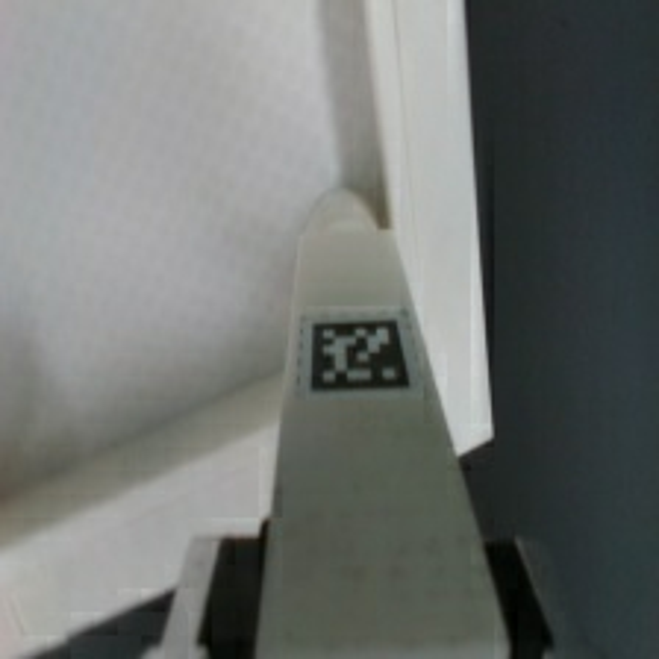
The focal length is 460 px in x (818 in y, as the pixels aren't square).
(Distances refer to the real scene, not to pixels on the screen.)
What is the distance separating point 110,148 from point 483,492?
0.176 m

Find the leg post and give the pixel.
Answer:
(360, 383)

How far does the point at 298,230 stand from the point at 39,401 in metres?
0.113

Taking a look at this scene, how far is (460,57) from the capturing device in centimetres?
14.7

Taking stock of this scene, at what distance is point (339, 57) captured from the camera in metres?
0.169

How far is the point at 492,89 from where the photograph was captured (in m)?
0.176

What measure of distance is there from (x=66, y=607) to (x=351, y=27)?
165 mm

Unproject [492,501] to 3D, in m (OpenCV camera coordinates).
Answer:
(0.073, 0.046, 0.215)

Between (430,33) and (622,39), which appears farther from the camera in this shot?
(622,39)

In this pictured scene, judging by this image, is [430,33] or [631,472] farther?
[631,472]

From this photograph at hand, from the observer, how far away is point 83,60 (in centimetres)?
16.5

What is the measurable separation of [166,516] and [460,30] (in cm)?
14.1

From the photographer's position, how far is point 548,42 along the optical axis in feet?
0.569

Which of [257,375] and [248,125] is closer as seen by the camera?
[248,125]

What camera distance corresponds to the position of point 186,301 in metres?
0.185

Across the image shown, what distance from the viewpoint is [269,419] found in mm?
175

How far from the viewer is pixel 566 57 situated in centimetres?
17.5

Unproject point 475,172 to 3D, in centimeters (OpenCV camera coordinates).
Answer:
(5.5, -3.4, 18.2)
